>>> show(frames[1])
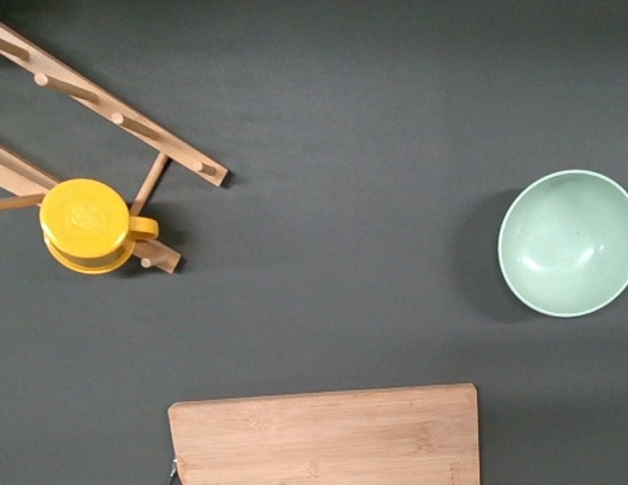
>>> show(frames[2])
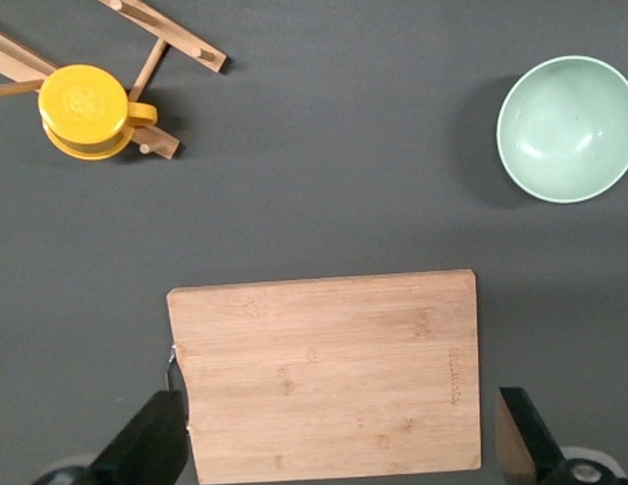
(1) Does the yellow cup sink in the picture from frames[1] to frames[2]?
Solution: no
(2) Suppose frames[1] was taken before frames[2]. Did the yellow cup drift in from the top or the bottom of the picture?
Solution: the bottom
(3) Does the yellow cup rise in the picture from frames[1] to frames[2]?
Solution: yes
